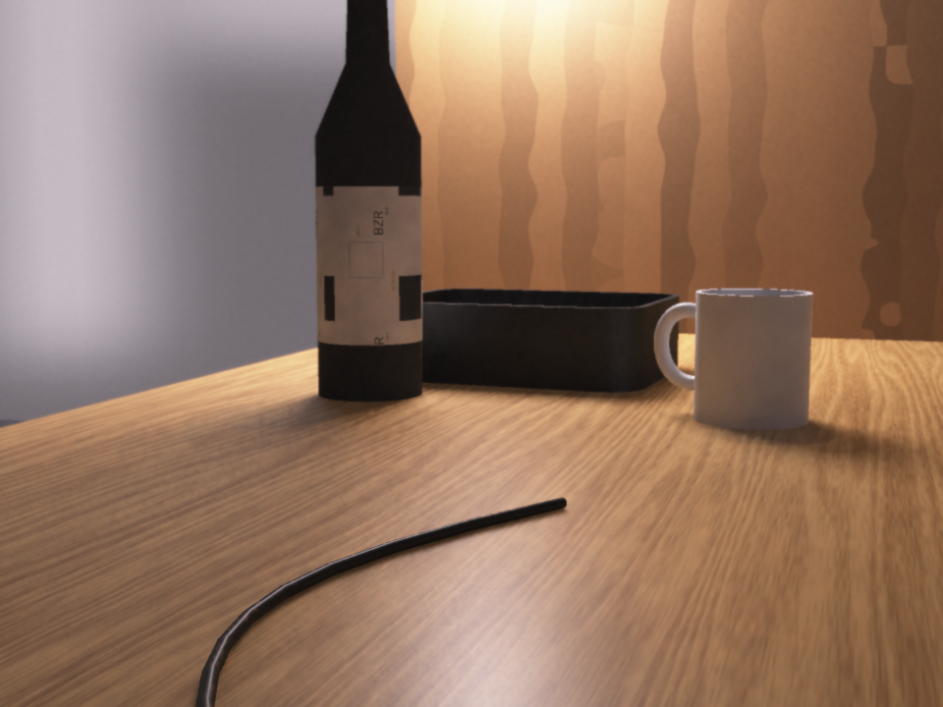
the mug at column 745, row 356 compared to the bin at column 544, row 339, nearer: the mug
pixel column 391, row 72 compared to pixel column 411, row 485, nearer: pixel column 411, row 485
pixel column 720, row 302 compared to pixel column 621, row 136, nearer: pixel column 720, row 302
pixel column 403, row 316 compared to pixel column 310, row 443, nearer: pixel column 310, row 443
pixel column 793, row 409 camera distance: 0.768 metres
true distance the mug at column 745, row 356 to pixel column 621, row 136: 0.631 metres
